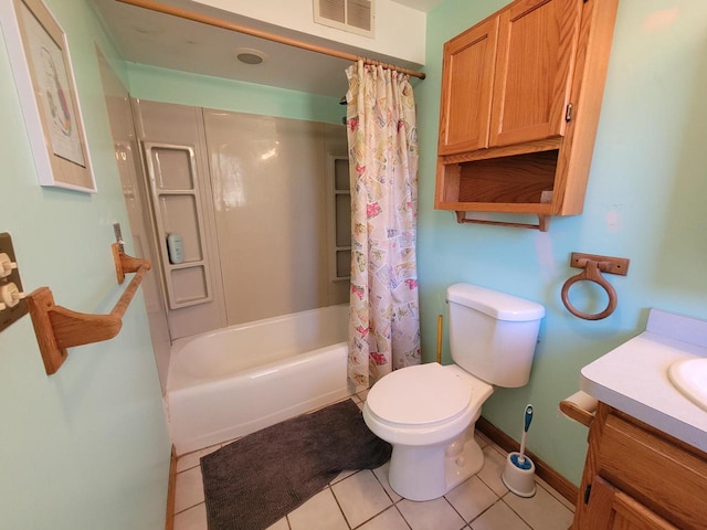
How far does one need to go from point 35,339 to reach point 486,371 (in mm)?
1467

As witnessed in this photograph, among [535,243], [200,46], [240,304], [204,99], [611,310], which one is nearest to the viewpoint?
[611,310]

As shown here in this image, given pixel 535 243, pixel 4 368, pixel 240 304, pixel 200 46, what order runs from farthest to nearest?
pixel 240 304 > pixel 200 46 > pixel 535 243 > pixel 4 368

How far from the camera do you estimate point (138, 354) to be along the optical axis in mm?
1102

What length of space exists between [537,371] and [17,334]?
1655 millimetres

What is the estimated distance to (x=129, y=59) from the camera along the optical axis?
164 centimetres

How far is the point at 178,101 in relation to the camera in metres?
1.84

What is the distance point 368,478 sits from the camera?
4.56ft

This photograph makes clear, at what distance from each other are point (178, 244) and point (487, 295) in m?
1.93

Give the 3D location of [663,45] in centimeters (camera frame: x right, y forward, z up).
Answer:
(94, 87, 66)

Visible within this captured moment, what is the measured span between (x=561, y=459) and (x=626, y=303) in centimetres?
78

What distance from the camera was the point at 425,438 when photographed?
3.56 ft

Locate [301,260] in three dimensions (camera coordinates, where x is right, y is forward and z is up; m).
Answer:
(-0.44, 2.41, 0.04)

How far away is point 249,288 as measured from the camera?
2.24 meters

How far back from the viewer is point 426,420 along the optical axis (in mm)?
1102

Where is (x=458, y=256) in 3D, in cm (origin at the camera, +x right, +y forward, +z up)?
(60, 162, 5)

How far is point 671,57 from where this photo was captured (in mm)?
860

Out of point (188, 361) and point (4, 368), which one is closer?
point (4, 368)

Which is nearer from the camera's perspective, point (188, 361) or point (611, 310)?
point (611, 310)

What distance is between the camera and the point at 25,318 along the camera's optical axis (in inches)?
17.7

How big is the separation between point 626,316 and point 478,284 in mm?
599

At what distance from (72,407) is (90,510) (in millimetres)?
211

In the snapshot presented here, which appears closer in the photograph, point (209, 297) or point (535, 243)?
point (535, 243)
